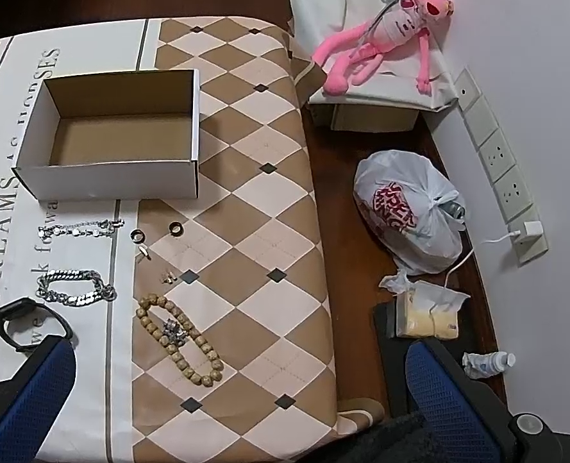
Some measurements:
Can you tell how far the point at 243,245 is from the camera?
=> The depth is 15.3 in.
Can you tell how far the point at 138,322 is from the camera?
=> The depth is 13.4 in.
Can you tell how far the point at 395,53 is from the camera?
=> The depth is 35.6 in.
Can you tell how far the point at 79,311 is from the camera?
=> The depth is 13.1 in.
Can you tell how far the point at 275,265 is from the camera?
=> The depth is 15.1 in.
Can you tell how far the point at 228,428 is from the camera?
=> The depth is 12.4 in.
